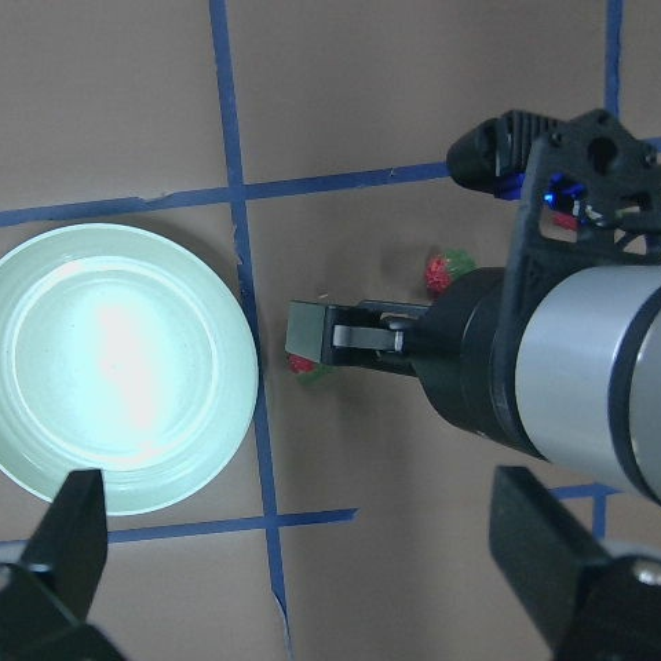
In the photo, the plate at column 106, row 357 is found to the left of the gripper.
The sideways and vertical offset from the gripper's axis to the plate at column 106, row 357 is 11 centimetres to the left and 4 centimetres down.
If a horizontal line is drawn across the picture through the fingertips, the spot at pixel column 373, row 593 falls below it.
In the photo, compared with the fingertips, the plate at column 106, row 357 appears higher.
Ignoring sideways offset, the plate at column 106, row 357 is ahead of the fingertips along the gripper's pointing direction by 27 centimetres.
